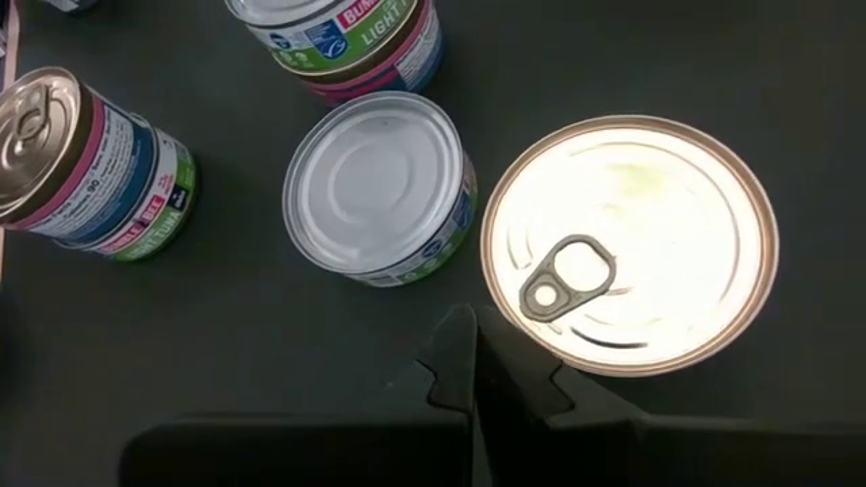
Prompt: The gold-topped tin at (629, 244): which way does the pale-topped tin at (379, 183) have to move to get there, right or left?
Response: right

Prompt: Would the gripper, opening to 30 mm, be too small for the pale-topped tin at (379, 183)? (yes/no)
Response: yes

